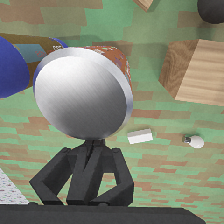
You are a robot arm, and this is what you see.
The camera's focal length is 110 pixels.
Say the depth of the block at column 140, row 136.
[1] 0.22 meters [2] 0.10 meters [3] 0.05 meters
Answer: 1
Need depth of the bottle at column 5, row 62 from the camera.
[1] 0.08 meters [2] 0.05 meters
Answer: 1
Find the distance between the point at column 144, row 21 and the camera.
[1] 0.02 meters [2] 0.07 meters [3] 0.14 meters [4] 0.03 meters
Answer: 3
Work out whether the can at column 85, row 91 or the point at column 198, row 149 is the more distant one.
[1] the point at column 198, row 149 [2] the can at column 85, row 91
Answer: 1
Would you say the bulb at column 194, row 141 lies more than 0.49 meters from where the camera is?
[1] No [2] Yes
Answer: 1
